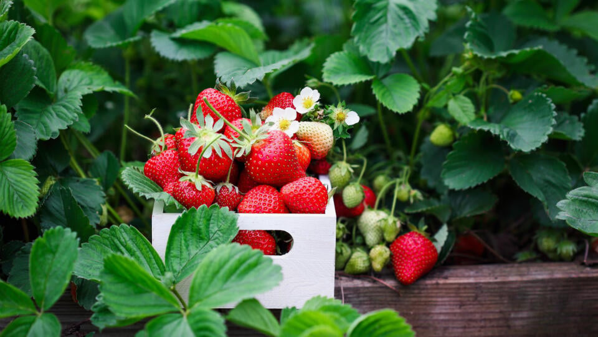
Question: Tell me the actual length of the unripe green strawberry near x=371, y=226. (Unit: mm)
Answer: 31 millimetres.

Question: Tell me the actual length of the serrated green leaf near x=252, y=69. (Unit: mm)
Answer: 89 millimetres.

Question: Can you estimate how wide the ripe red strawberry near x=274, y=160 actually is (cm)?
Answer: 4.0 centimetres.

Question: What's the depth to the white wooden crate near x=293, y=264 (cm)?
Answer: 52.3 centimetres.

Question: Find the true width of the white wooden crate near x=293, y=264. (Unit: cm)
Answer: 13.5 centimetres.

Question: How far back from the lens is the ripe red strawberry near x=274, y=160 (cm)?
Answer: 51.7 centimetres.

